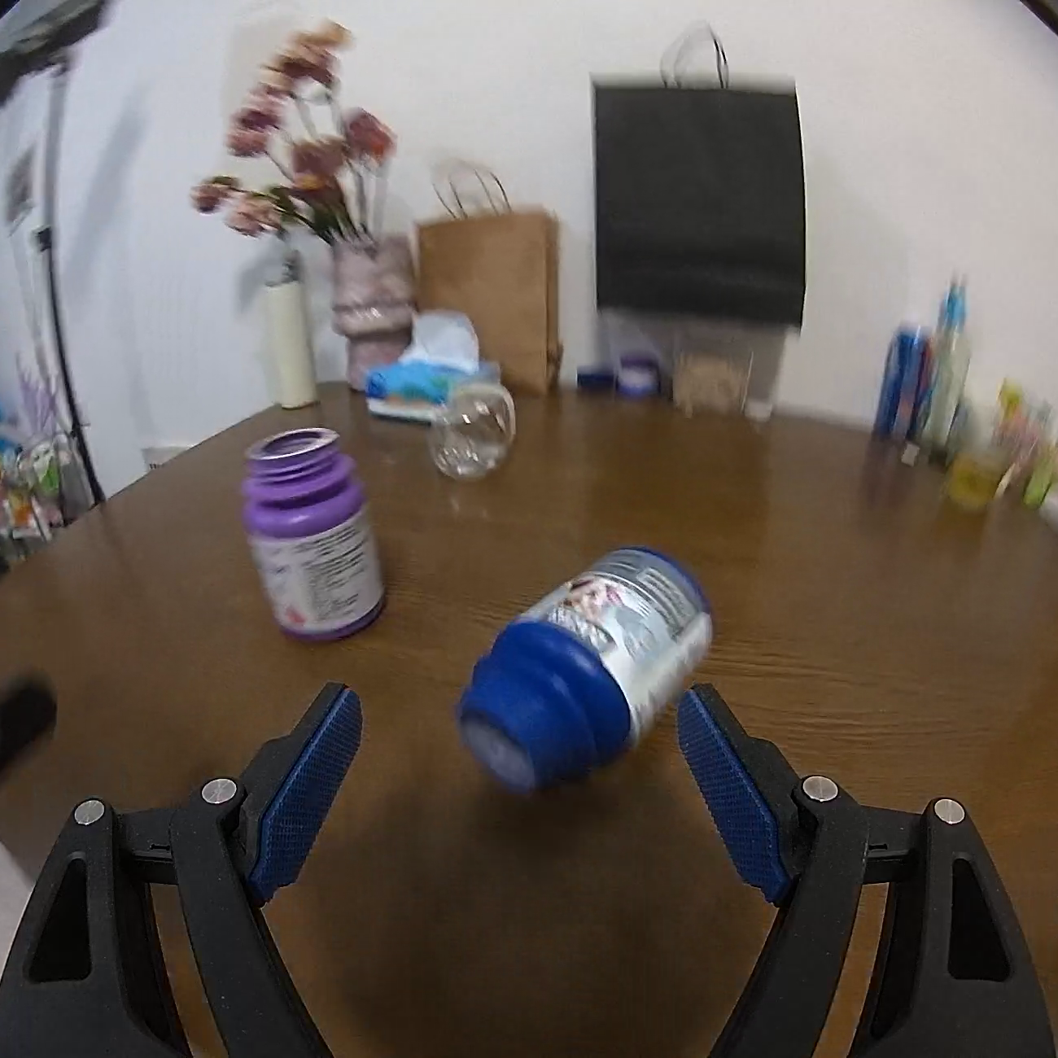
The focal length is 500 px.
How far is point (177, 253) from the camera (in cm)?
75.6
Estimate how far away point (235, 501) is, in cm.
39.5
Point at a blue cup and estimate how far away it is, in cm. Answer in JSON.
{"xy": [589, 664], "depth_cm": 14.9}
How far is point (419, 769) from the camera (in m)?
0.180
